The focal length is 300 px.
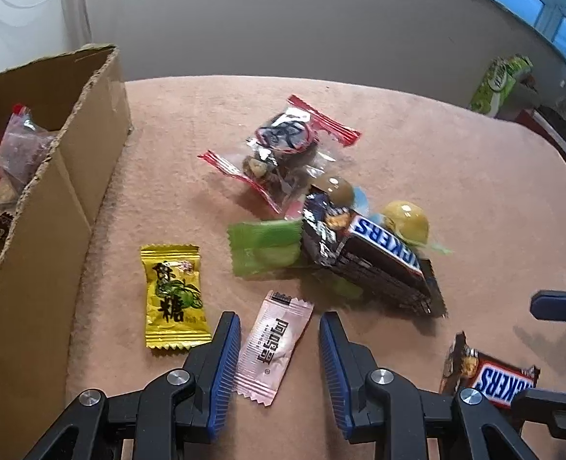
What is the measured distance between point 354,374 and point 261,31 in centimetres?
68.0

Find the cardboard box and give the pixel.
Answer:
[42,222]

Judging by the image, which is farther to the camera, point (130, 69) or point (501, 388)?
point (130, 69)

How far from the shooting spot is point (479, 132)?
0.910ft

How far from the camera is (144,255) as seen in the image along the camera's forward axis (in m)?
0.126

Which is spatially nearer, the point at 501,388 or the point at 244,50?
the point at 501,388

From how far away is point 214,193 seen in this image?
164mm

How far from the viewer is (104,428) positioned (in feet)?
0.183

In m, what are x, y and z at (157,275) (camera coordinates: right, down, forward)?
(-0.055, 0.020, 0.122)

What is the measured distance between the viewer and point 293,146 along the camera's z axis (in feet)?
0.523

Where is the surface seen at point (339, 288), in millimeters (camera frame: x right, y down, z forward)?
(26, 27, 137)

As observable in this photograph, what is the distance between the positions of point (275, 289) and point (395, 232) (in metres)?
0.064

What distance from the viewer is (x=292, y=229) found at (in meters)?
0.136

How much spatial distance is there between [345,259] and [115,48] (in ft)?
0.595

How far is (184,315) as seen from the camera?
0.387ft

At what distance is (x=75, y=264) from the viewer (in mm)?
112

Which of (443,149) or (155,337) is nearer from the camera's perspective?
(155,337)

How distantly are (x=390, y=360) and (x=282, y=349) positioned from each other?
0.052 metres
